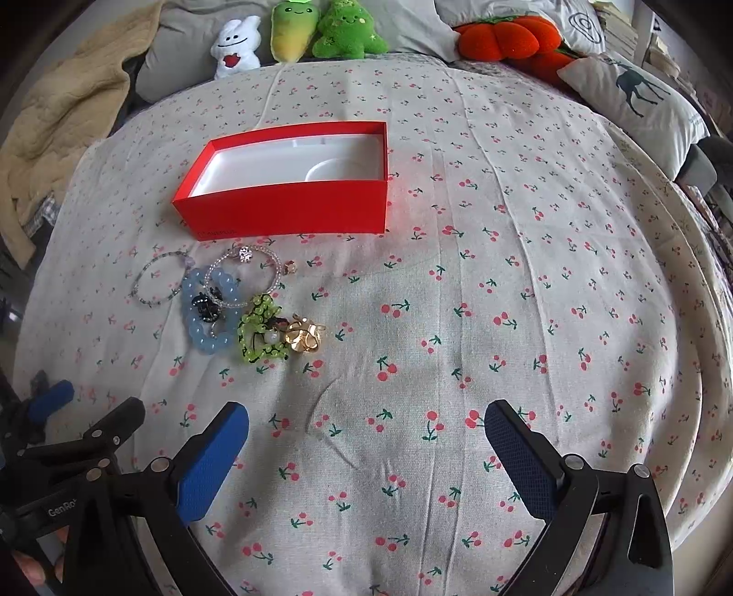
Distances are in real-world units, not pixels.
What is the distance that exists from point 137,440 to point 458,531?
0.223m

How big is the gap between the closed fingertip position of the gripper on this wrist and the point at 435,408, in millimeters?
50

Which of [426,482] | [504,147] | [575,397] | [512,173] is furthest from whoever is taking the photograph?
[504,147]

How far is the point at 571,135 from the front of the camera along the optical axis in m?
0.291

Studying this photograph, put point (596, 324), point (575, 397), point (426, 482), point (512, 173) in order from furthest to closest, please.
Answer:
point (512, 173)
point (596, 324)
point (575, 397)
point (426, 482)

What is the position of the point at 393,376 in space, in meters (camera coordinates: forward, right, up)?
(0.170, 0.016, -0.033)

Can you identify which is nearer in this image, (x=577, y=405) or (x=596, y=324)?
(x=577, y=405)

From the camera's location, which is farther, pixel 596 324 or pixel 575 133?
pixel 575 133

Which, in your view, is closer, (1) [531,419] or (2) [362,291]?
(1) [531,419]

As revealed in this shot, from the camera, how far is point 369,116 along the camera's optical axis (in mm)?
295

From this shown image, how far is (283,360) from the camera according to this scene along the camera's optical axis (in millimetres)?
179

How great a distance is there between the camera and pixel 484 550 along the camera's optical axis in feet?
0.373

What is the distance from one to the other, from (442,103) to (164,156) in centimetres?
42.0

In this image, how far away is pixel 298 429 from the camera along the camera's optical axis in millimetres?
152

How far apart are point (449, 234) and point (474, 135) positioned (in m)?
0.205

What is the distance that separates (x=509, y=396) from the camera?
161mm

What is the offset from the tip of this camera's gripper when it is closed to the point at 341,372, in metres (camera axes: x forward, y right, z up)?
(0.042, -0.017, 0.006)

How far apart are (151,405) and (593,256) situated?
0.408 metres

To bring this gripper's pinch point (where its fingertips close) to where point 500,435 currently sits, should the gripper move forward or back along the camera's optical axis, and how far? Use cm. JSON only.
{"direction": "back", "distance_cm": 4.1}

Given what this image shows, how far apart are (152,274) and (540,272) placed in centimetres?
34.4

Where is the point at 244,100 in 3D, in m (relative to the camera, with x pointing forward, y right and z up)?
(0.313, -0.197, 0.354)

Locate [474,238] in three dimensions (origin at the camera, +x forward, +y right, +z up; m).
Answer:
(0.214, 0.088, 0.069)

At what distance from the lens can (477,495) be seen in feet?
0.426

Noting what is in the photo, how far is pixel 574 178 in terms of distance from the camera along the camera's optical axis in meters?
0.261

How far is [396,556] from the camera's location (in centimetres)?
11.9

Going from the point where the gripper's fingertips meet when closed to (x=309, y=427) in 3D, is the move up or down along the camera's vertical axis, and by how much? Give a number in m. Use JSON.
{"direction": "down", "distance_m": 0.023}

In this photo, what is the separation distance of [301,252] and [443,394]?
0.148 meters
